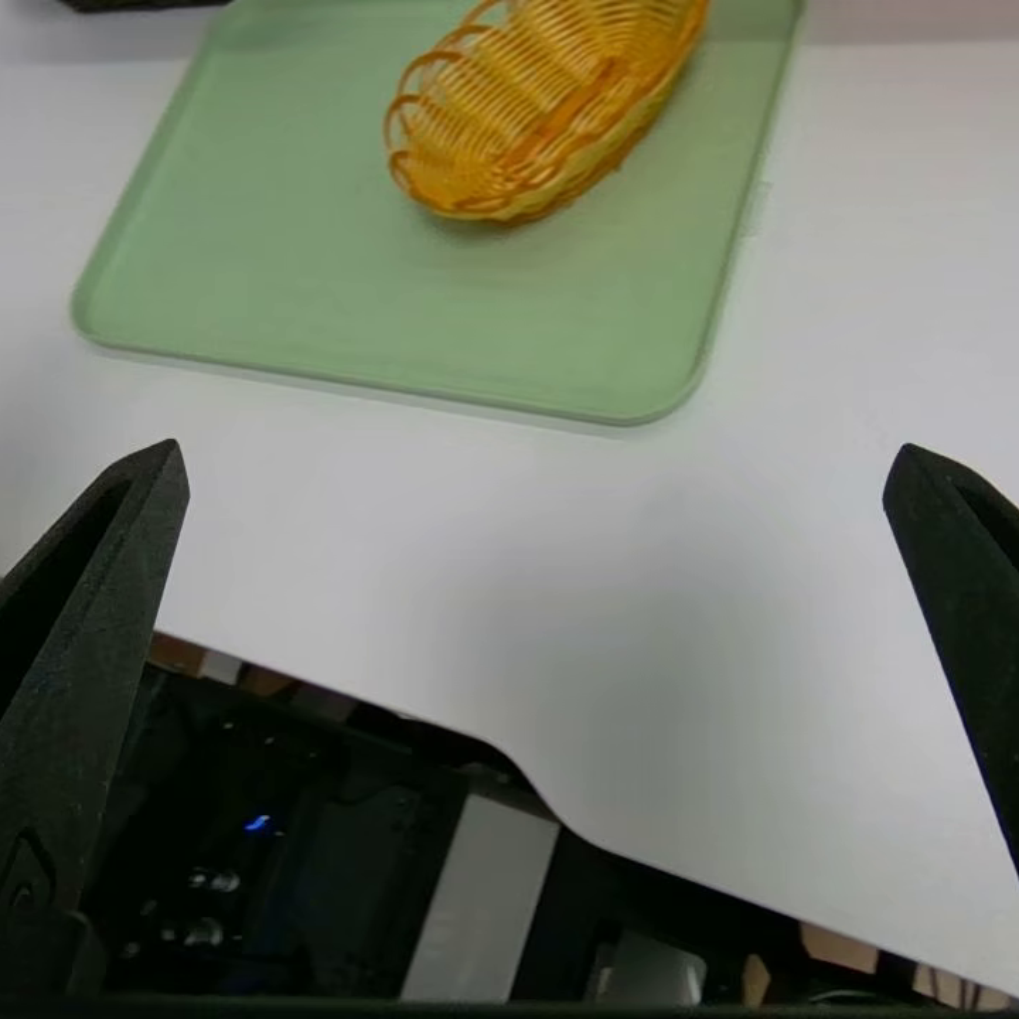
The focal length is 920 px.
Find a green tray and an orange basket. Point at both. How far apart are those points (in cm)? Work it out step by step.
Green tray: pixel (272, 266), depth ≈ 51.2 cm
Orange basket: pixel (531, 101), depth ≈ 46.9 cm
Offset across the image ≈ 15.9 cm
Depth offset = 51.2 − 46.9 = 4.3 cm
Distance = √(offset across the image² + depth offset²) = √(15.9² + 4.3²) = 16.5 cm
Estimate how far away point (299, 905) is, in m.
0.50
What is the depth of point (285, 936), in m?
0.50
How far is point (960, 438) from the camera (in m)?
0.35
